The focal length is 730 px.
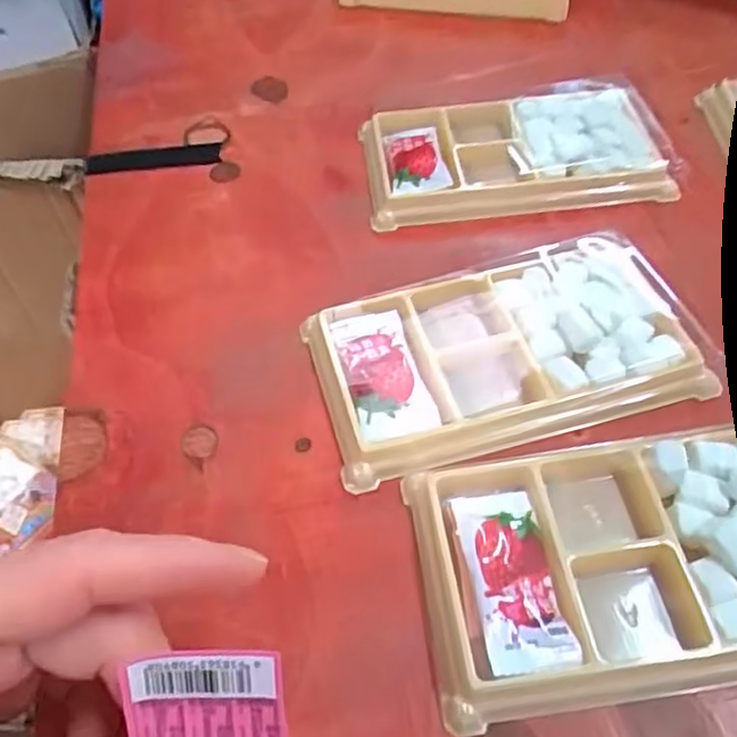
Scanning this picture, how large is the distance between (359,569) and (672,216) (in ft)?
0.700

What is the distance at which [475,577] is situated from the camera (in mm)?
212

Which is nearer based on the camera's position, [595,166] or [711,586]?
[711,586]

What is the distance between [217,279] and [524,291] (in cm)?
12.8

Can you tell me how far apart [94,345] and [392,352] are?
0.125 m

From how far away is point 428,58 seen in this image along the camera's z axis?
17.49 inches

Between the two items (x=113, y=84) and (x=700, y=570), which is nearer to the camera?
(x=700, y=570)

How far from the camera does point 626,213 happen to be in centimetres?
32.9

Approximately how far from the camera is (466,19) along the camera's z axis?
445 mm

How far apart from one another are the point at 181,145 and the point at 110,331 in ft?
0.421

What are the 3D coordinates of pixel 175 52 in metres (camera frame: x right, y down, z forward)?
(-0.119, -0.195, 0.452)

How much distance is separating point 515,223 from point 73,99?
3.369 feet

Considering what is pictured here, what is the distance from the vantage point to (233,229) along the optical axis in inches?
13.00

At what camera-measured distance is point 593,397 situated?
0.822 ft

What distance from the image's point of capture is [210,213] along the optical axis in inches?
13.54

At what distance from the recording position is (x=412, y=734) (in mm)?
200

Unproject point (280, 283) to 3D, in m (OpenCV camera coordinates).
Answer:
(-0.037, -0.036, 0.307)

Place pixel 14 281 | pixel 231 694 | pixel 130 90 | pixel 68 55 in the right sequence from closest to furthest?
1. pixel 231 694
2. pixel 130 90
3. pixel 14 281
4. pixel 68 55

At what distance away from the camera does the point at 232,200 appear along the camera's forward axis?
1.140 ft

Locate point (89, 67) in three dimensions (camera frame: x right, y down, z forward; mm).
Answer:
(-462, -497, 1207)

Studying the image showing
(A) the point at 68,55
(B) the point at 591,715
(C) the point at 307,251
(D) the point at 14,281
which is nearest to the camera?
(B) the point at 591,715

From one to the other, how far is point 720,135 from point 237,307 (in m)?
0.260

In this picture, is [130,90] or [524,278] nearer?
[524,278]
